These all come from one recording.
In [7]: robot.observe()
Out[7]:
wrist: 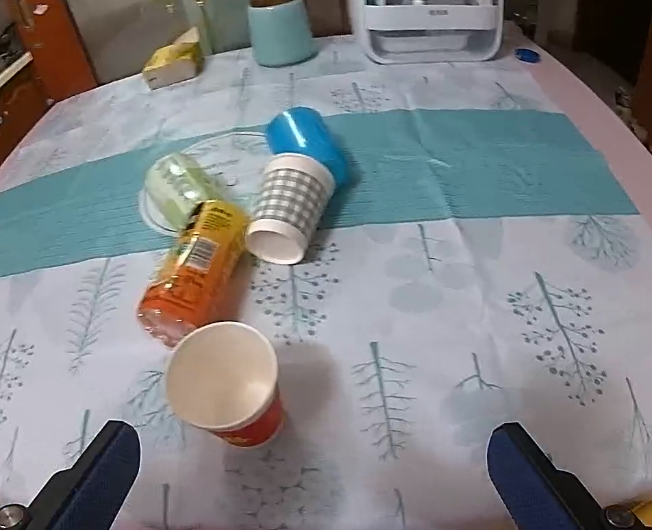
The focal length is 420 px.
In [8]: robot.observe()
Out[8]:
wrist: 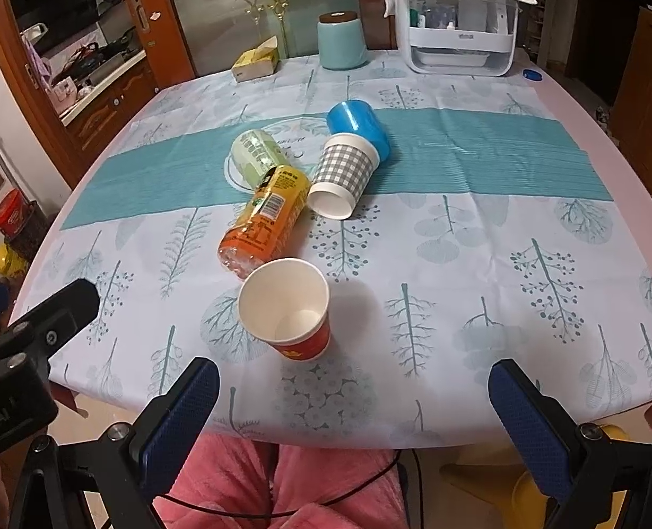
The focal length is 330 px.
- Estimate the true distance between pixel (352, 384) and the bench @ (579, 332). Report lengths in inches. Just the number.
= 9.7
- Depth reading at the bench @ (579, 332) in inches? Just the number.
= 10.2
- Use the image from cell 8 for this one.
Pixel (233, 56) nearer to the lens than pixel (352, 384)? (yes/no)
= no
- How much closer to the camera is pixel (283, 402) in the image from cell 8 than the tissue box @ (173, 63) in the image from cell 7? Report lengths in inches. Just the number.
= 18.3
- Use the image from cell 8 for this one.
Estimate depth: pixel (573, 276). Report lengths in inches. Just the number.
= 11.8
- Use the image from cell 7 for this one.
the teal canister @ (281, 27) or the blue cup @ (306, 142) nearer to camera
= blue cup
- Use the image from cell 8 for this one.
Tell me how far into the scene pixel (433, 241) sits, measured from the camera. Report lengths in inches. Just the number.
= 14.1
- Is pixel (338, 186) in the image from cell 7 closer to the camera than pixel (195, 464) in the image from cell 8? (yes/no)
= no
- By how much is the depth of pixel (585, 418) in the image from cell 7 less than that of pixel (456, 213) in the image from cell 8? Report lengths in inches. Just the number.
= 4.2
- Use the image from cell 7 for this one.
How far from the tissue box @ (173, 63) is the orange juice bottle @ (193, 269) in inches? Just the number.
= 24.3
